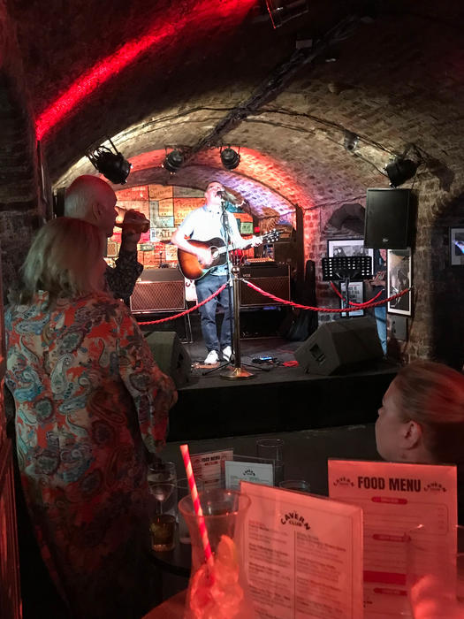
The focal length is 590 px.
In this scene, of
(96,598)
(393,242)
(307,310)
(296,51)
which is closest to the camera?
(96,598)

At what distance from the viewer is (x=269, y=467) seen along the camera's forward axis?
1.59 m

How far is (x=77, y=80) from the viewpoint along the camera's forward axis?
3.11 metres

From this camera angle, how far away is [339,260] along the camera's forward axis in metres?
6.64

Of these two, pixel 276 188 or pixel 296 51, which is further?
pixel 276 188

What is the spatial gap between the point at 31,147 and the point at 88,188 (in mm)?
521

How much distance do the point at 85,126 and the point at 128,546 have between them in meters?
3.12

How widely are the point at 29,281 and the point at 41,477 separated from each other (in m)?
0.59

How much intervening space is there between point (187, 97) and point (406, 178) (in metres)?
2.71

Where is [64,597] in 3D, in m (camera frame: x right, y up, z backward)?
(-0.51, -0.88, -1.80)

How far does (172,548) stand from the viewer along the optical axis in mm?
1535

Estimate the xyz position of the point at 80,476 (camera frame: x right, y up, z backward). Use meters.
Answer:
(-0.44, -0.49, -1.74)

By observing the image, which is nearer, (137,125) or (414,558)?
(414,558)

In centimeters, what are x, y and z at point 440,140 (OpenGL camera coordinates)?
(207, 168, -586)

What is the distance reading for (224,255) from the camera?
5840 millimetres

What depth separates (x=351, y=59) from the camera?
15.9ft

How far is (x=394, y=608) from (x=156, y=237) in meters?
11.4

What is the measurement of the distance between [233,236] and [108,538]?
3.86 m

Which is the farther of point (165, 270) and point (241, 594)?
point (165, 270)

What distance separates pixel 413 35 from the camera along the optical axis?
430 centimetres

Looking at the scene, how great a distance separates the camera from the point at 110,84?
3703 millimetres

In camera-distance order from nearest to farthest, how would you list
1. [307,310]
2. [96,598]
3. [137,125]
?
1. [96,598]
2. [137,125]
3. [307,310]

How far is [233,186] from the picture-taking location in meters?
11.0
